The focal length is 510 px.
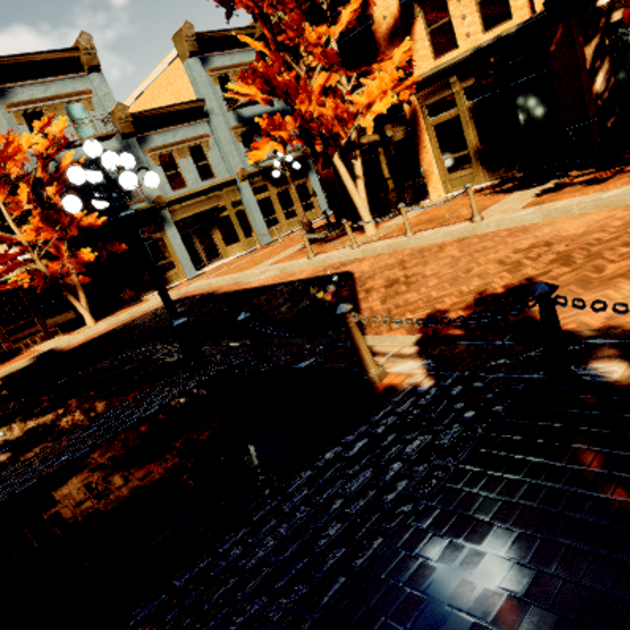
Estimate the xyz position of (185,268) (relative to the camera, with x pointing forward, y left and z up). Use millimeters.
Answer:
(26373, 6530, 2256)

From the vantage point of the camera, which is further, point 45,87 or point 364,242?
point 45,87

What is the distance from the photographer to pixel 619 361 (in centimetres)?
379

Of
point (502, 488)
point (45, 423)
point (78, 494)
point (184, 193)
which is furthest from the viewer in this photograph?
point (184, 193)

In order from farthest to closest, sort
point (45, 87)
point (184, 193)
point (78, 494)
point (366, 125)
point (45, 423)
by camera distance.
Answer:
point (184, 193) > point (45, 87) > point (366, 125) > point (45, 423) > point (78, 494)

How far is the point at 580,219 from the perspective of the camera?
8909 mm

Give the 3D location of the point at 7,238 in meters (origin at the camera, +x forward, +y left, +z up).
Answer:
(20.68, 12.07, 2.91)

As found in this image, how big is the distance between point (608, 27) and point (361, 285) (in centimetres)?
1005

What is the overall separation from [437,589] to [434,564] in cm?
18

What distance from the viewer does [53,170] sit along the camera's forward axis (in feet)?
76.0

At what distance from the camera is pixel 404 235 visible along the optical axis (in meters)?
13.8

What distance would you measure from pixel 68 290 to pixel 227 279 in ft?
23.8

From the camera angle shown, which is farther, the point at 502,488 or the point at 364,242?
the point at 364,242

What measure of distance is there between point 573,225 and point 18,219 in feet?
66.4

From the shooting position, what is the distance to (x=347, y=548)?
9.72ft

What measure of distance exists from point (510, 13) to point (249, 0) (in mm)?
7530

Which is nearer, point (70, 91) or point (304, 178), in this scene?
point (70, 91)

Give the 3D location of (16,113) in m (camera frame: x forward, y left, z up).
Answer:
(22.34, 12.40, 8.29)

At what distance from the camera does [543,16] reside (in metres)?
13.8

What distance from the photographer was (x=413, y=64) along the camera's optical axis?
17.4 meters

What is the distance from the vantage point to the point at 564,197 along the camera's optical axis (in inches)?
418

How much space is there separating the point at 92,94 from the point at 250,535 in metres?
25.7

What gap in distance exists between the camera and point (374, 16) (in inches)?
695
